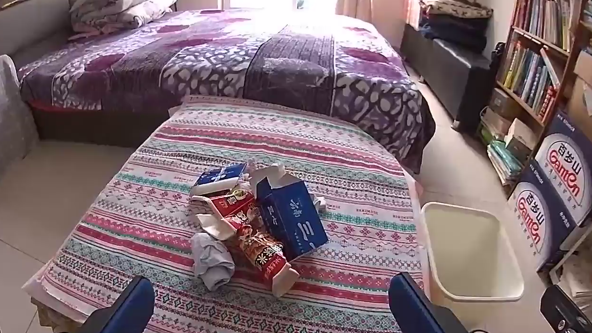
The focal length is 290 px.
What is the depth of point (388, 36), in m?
2.304
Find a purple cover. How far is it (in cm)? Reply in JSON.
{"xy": [331, 65], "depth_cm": 85.2}
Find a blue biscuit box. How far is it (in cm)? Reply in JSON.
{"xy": [289, 213], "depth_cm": 42.4}
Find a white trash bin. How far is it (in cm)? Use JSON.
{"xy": [474, 272], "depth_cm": 56.3}
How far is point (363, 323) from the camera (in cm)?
36.0
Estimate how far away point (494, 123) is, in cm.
109.1
